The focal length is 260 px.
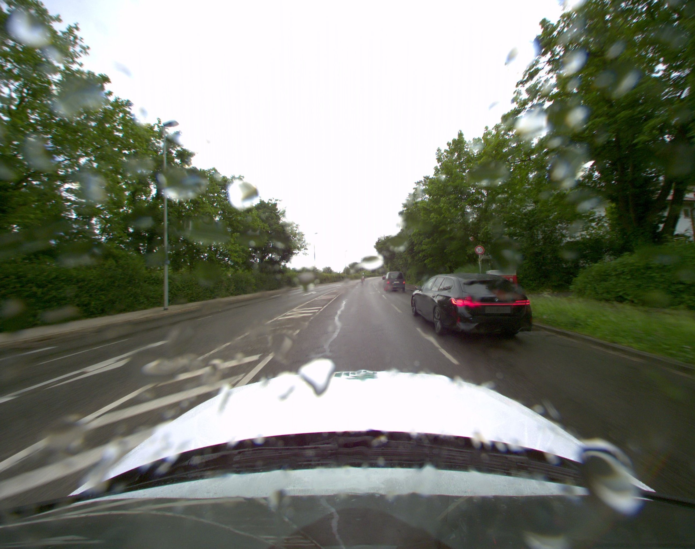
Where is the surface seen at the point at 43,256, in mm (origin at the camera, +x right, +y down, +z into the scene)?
(-13217, -690, 11125)

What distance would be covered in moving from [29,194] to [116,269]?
4.05 m

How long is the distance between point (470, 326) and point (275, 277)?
103 feet

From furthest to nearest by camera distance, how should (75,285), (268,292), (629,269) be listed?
(268,292) > (75,285) > (629,269)

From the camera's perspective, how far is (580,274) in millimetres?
10602

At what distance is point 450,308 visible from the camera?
5.17 metres

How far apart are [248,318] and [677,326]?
10.1 meters

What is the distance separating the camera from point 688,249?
278 inches

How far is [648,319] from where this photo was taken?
198 inches

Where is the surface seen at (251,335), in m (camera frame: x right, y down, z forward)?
(-2.41, 1.47, 6.21)

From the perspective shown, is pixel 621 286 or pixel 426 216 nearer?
pixel 621 286

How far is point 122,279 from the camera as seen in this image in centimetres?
1268

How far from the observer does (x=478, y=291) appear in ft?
16.0

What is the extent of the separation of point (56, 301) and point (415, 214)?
20.6 m

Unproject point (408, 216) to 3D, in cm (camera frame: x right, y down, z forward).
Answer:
(593, -584, 2753)

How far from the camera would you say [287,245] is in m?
32.9

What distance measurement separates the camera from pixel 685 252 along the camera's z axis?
22.9ft

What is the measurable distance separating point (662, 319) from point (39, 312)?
58.3 feet

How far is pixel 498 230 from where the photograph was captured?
21327 millimetres

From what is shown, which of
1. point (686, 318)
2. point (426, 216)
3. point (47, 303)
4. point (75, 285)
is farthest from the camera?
point (426, 216)

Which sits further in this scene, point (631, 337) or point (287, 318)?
point (287, 318)

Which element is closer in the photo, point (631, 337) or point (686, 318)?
point (686, 318)

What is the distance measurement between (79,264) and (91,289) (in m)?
1.42
